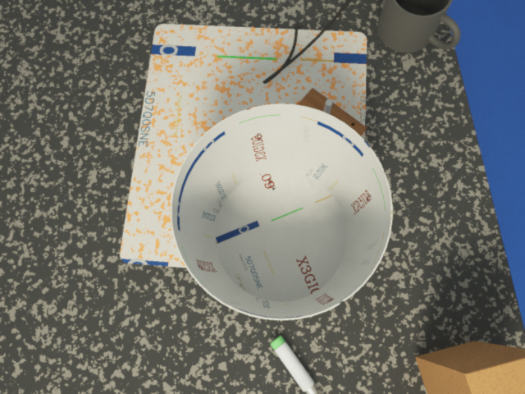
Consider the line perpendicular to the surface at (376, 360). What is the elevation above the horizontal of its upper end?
Roughly 90 deg
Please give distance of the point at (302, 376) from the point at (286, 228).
Roughly 179 mm
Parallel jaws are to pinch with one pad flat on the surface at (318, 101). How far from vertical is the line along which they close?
Roughly 0 deg
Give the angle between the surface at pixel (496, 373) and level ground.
Roughly 0 deg
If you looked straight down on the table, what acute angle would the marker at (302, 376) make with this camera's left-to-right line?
Roughly 54 deg
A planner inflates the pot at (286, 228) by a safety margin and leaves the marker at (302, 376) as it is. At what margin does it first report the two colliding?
Roughly 38 mm
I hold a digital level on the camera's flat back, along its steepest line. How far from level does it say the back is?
Roughly 15 deg
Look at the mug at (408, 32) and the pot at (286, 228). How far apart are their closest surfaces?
Roughly 216 mm
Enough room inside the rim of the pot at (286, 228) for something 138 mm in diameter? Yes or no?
Yes
